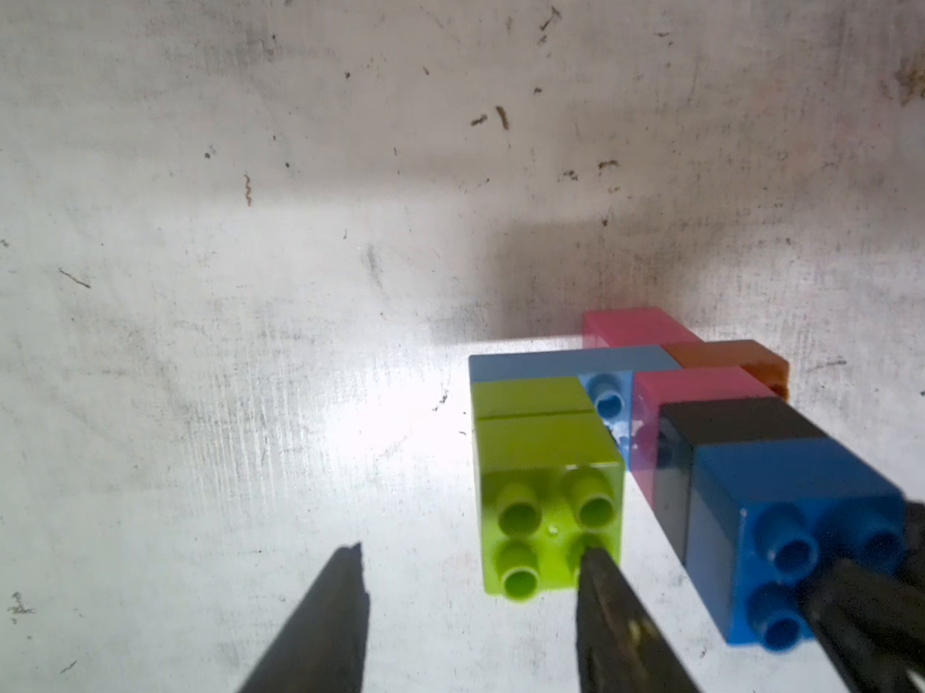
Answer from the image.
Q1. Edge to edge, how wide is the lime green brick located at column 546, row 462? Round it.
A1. ~0.03 m

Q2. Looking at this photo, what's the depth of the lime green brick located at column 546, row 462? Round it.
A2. ~0.11 m

